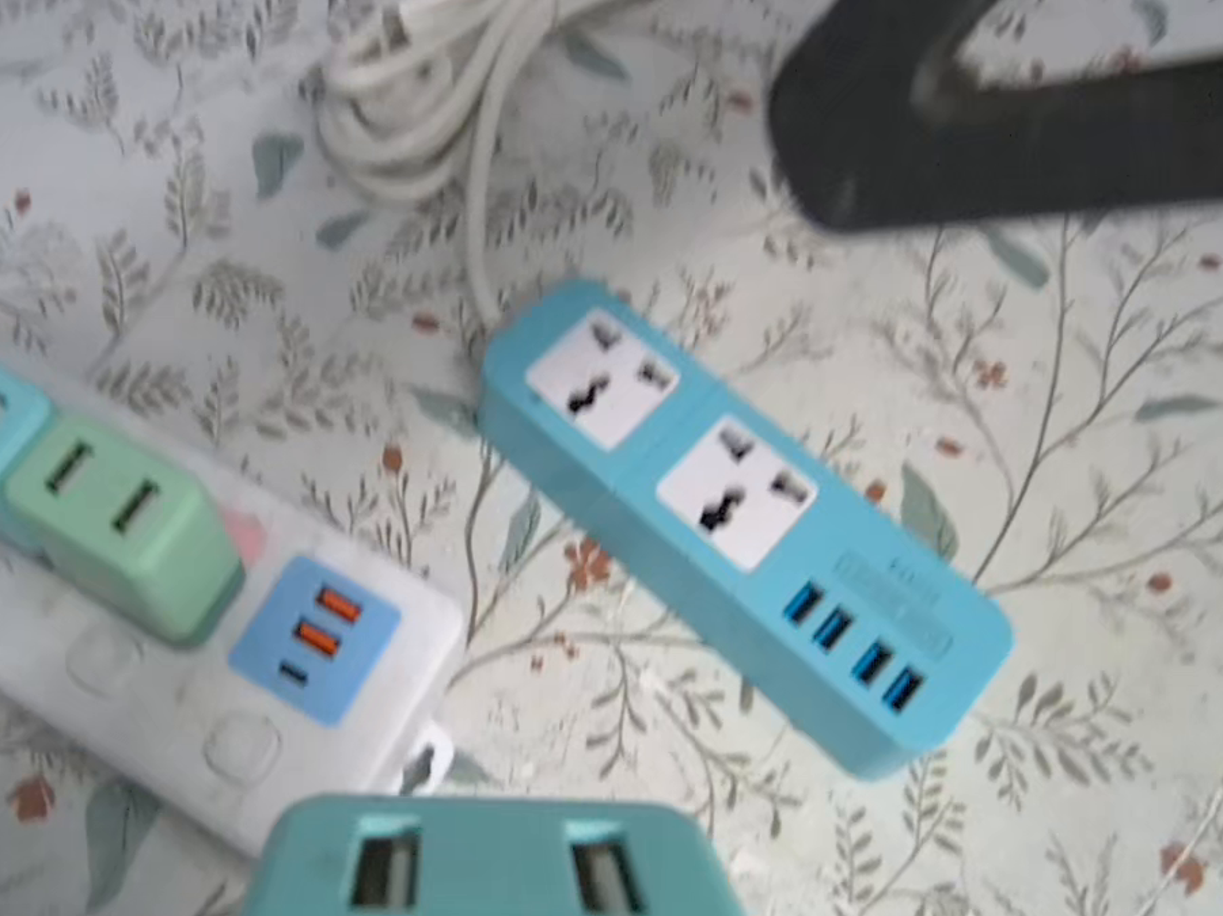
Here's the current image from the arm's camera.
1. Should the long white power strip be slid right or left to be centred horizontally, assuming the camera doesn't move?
right
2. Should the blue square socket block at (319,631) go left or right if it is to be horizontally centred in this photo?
right
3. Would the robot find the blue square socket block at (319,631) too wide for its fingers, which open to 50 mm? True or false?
false
